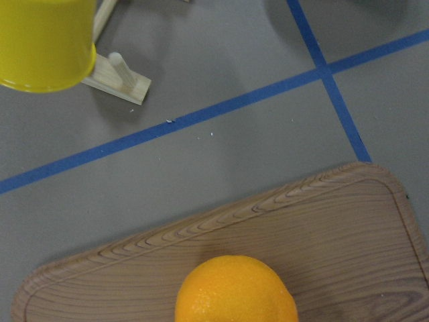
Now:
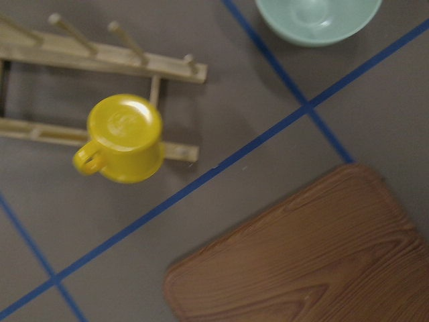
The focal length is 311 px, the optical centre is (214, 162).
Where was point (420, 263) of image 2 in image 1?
out of view
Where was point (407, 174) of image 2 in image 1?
out of view
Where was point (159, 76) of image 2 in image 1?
out of view
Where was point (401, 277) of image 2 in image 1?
out of view
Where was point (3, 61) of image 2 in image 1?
out of view
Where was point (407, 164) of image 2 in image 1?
out of view
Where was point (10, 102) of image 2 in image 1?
out of view
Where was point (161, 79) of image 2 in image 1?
out of view
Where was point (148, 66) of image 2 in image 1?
out of view
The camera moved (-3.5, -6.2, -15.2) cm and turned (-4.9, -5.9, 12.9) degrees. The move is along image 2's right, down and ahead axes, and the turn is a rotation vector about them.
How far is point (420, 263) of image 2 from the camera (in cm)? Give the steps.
Same point in image 1: out of view, so can't triangulate
Depth by eye ≈ 36.2 cm
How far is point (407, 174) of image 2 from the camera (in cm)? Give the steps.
Same point in image 1: out of view, so can't triangulate
Depth by eye ≈ 36.9 cm
